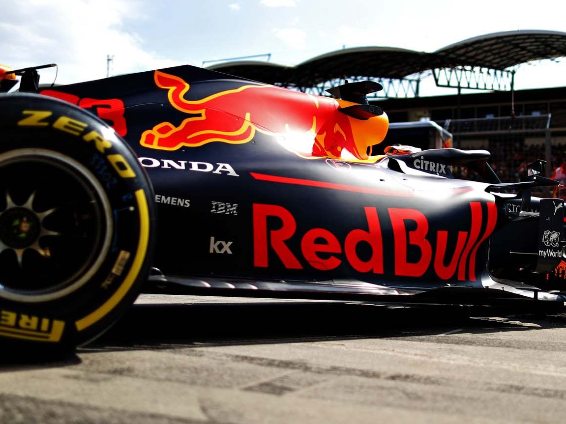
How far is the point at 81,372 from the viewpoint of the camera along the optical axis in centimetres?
230

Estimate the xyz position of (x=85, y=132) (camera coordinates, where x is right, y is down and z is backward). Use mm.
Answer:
(-694, -281, -2512)

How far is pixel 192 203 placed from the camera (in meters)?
3.25

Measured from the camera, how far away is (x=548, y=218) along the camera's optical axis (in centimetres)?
473

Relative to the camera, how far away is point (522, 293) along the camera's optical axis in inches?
176

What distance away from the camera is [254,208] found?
341 cm

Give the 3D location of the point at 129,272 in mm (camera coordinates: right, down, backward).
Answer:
(-545, 218, -2524)

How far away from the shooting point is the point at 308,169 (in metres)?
3.72

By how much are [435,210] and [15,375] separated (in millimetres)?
2645

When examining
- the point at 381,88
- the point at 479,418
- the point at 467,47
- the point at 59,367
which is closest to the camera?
the point at 479,418

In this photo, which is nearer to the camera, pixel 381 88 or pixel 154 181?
pixel 154 181

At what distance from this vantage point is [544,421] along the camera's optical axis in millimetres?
1922

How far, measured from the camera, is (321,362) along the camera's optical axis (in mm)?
2664

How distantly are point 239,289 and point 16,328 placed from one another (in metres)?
1.07

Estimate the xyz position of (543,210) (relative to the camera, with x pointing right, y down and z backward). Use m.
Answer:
(1.83, -0.01, -4.72)

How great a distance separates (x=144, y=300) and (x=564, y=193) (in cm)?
830

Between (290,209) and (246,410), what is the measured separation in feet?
5.61

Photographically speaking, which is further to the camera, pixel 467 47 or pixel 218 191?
pixel 467 47

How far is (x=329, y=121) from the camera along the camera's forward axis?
4410 mm

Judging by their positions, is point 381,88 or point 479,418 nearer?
point 479,418

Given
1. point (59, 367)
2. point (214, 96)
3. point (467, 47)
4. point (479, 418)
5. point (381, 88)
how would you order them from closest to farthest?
point (479, 418), point (59, 367), point (214, 96), point (381, 88), point (467, 47)

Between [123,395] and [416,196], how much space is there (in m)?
2.52

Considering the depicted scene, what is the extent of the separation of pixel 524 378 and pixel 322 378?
790 mm
